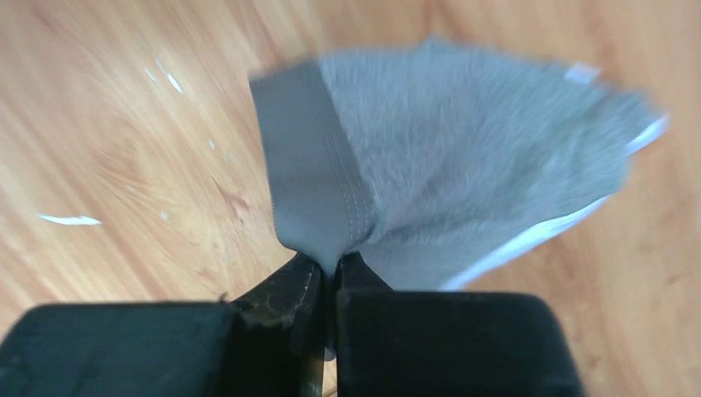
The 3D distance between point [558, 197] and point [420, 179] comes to 95 mm.
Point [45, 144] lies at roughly 200 mm from the camera.
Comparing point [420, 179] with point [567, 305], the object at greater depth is point [567, 305].
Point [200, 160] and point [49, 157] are 85 mm apart.
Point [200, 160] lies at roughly 209 mm from the camera.
